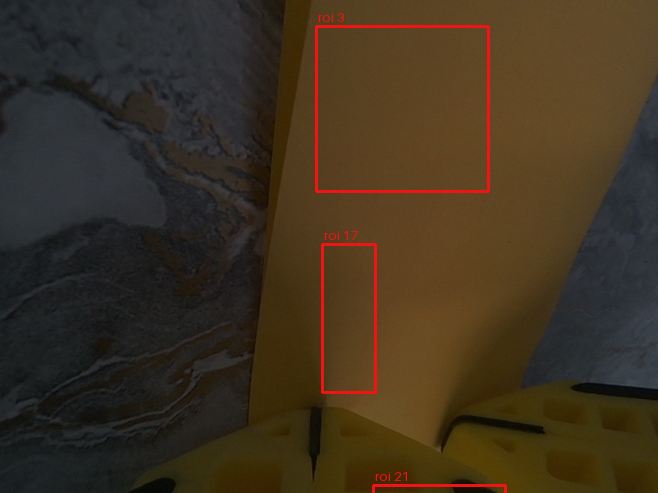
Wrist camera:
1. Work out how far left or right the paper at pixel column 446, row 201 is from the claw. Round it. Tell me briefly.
Probably 0.03m right.
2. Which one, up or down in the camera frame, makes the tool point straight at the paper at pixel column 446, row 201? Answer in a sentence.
Go up to aim at the paper at pixel column 446, row 201.
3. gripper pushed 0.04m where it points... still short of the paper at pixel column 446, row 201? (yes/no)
no
